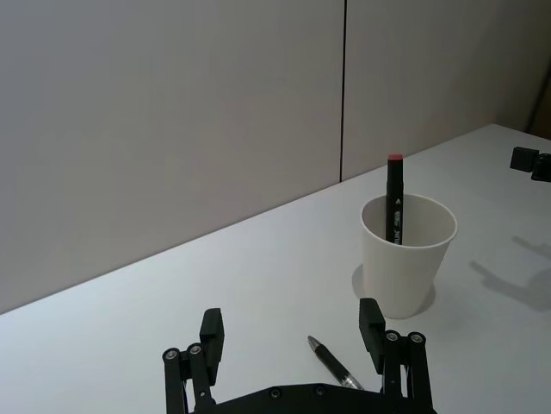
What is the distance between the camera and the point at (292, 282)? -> approx. 40.1 cm
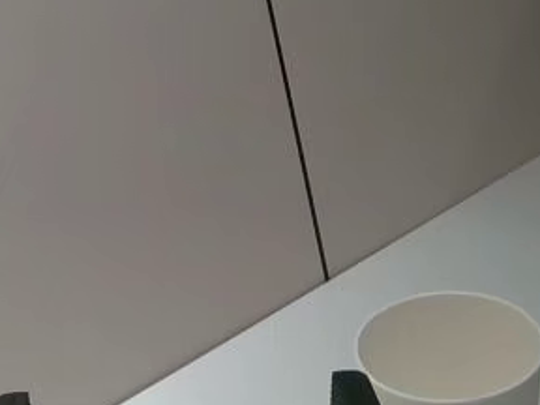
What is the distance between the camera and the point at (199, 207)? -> approx. 55.8 cm
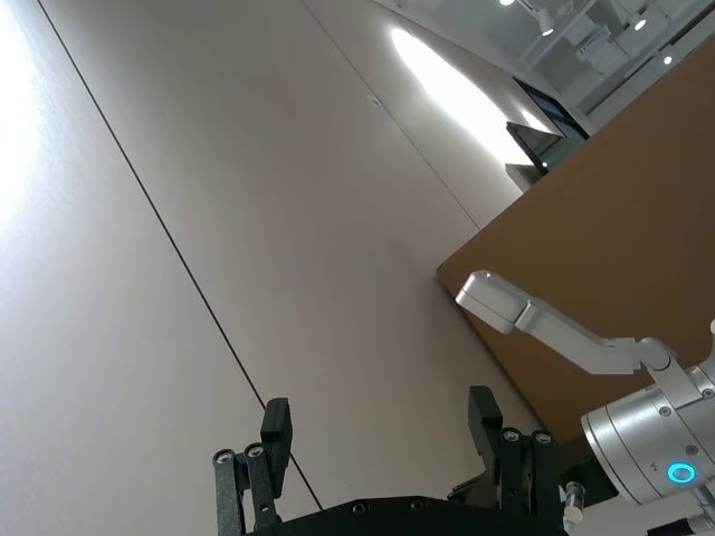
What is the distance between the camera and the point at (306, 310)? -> approx. 74.4 cm
